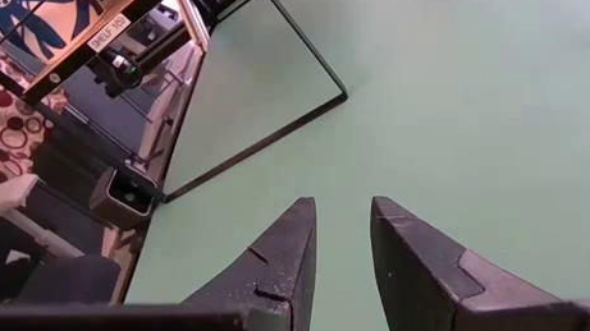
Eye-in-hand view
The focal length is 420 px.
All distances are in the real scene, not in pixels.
The distance from the spot at column 547, row 87 to the spot at column 515, row 141 is 3.6 centimeters.
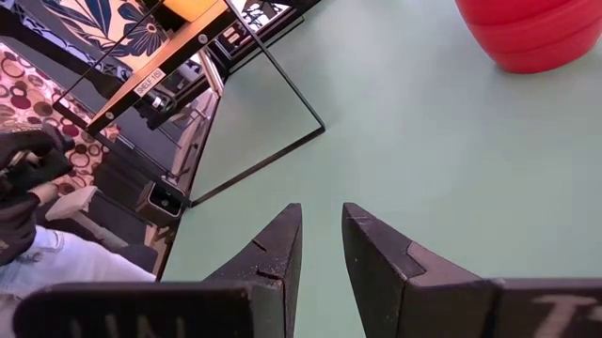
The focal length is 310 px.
The distance from the spot at column 93, row 169 to the spot at column 341, row 81 is 279.6 centimeters.
